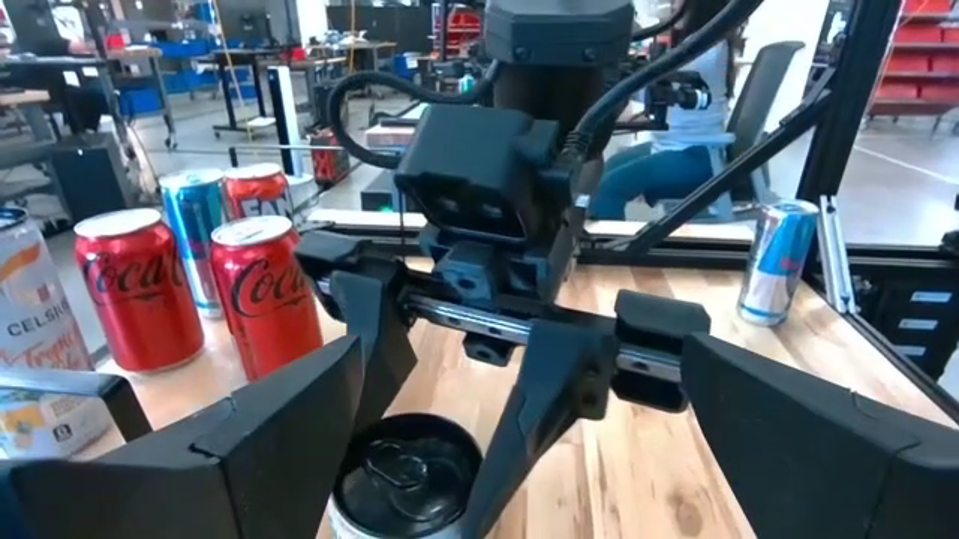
Figure out whether the silver can located at (x=400, y=478) lies left or right of the hand.
=> left
How far forward until the jaws are level with the silver can located at (x=400, y=478) (cm)?
=> ~4 centimeters
